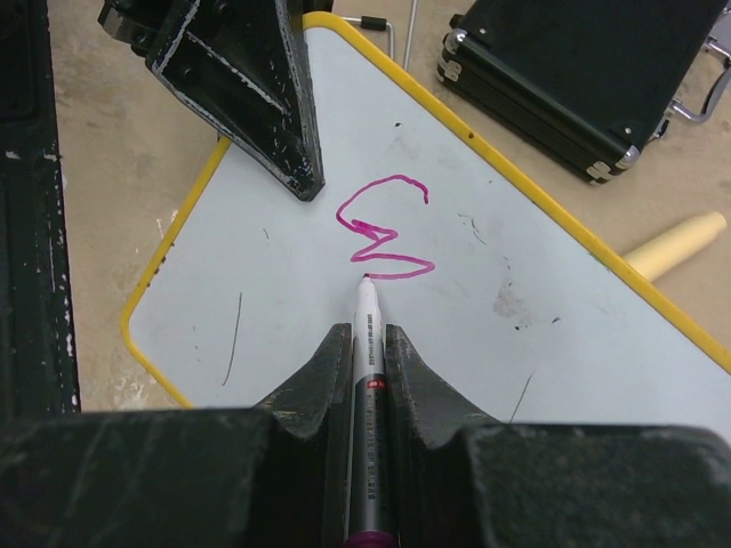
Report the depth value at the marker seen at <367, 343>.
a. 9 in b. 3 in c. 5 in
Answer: c. 5 in
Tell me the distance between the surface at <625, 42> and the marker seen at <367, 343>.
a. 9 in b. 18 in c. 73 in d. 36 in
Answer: b. 18 in
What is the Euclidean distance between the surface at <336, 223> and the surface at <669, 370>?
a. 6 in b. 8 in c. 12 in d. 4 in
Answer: a. 6 in
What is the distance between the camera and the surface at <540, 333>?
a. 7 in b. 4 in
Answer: a. 7 in
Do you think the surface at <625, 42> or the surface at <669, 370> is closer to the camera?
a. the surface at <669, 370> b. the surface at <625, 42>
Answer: a. the surface at <669, 370>
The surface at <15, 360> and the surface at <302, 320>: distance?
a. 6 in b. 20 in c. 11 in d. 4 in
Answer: c. 11 in
